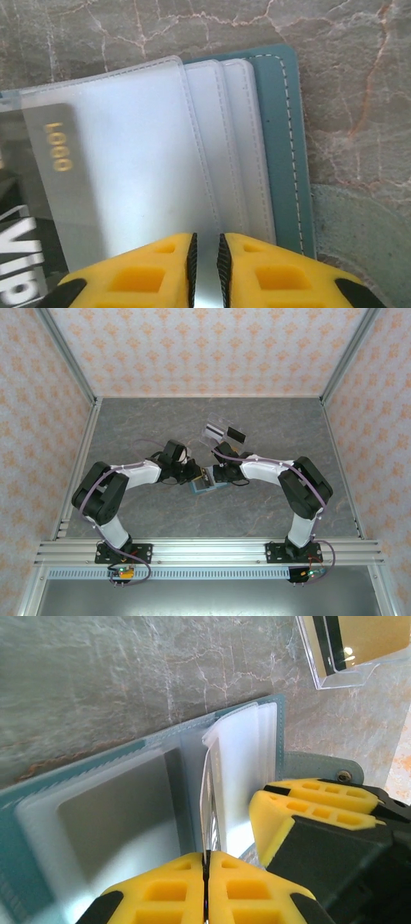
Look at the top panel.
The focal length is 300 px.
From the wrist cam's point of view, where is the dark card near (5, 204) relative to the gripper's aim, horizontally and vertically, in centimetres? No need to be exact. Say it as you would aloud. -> Six centimetres left, one centimetre up
